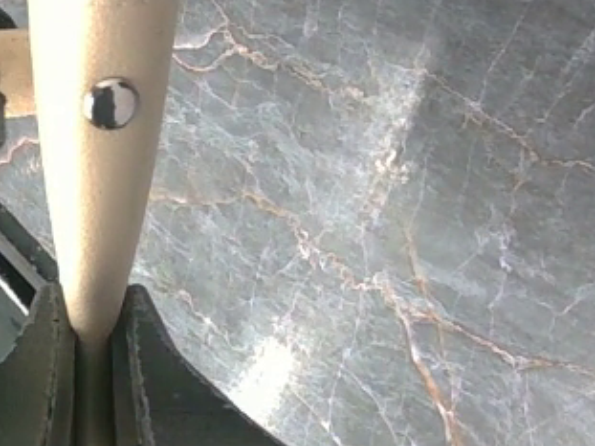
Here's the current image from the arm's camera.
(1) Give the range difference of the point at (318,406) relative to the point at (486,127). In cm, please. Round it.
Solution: 5 cm
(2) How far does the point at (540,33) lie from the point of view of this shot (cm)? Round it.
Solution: 22 cm
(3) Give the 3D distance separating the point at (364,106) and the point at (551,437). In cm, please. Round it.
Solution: 10 cm
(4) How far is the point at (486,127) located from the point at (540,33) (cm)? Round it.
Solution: 3 cm
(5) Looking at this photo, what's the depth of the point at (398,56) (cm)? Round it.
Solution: 24 cm
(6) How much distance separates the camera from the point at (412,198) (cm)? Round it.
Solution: 25 cm
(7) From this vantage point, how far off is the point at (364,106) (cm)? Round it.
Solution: 25 cm
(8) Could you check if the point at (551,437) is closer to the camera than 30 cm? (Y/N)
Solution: Y
